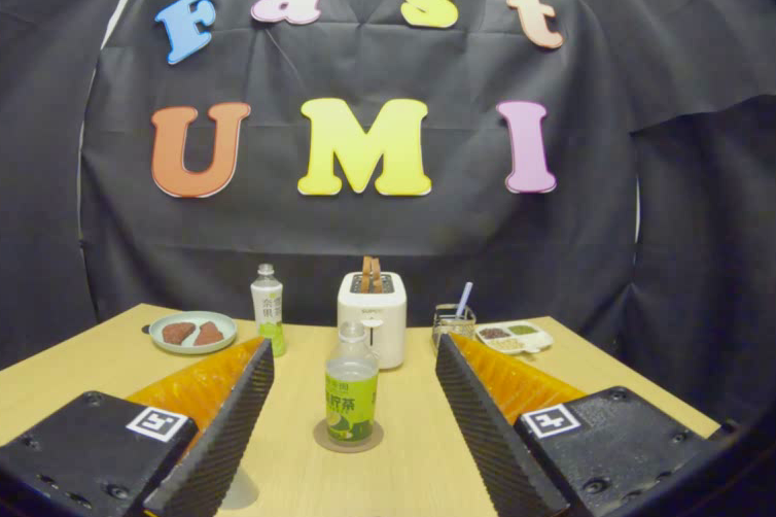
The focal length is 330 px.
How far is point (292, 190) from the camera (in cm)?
84.2
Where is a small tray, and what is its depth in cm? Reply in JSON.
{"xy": [514, 343], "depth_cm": 58.3}
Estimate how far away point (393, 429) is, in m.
0.362
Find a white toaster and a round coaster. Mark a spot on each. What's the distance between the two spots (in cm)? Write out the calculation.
White toaster: pixel (376, 309), depth ≈ 54.0 cm
Round coaster: pixel (326, 441), depth ≈ 33.5 cm
Gap across the image ≈ 17.7 cm
Depth gap = 54.0 - 33.5 = 20.5 cm
Distance = sqrt(gap across the image^2 + depth gap^2) = sqrt(17.7^2 + 20.5^2) = 27.1 cm
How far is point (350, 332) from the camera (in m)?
0.345
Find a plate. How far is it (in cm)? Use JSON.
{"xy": [198, 317], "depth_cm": 70.6}
